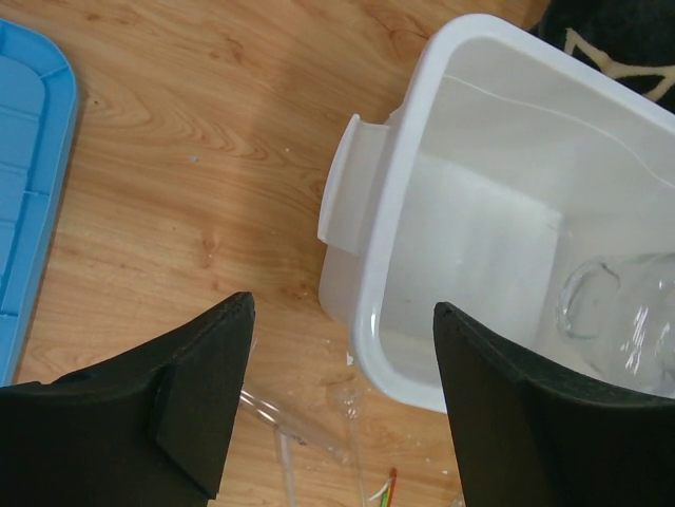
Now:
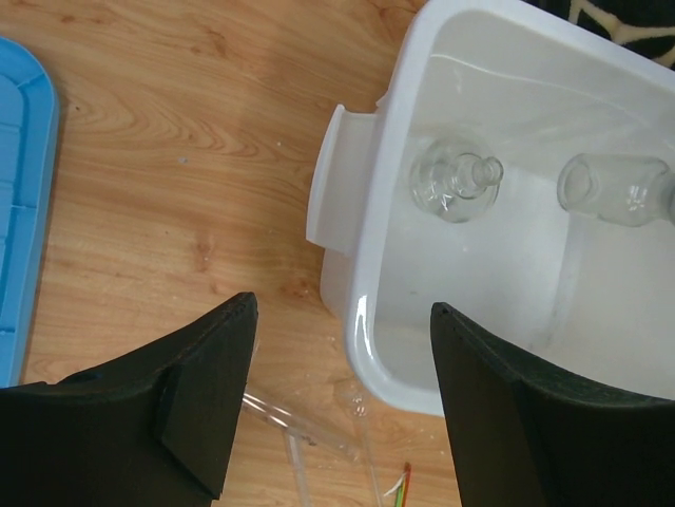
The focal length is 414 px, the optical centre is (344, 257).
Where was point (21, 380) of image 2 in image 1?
[19, 365]
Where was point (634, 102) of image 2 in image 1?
[622, 132]
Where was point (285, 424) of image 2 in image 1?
[276, 423]
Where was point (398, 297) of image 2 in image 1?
[392, 304]
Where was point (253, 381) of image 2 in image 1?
[248, 379]
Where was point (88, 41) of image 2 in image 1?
[111, 40]
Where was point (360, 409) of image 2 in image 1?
[351, 411]
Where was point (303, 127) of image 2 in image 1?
[311, 135]
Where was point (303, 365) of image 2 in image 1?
[297, 366]
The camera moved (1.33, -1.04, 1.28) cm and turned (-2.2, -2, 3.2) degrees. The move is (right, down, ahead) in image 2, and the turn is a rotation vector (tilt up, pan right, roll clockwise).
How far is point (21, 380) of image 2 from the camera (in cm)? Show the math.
Match in image 1: (19, 365)
Lens distortion: small
Corrected for the turn = (19, 365) rotated by (2.2, 2, -3.2) degrees = (51, 363)
Parallax in x = 51 − 21 = 30 px
Pixels from centre = 51 − 344 = -293 px
Depth = (focal length × move right − pixels from centre × move ahead) / parallax = (414 × 1.33 − (-293) × 1.28) / 30 = (550.62 − (-375.04)) / 30 = 925.66 / 30 = 30.9 cm
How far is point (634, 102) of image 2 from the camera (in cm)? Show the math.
Match in image 1: (622, 132)
Lens distortion: small
Corrected for the turn = (622, 132) rotated by (2.2, 2, -3.2) degrees = (639, 95)
Parallax in y = 95 − 102 = -7 px, too small to triangulate
Depth by eye ≈ 28.0 cm
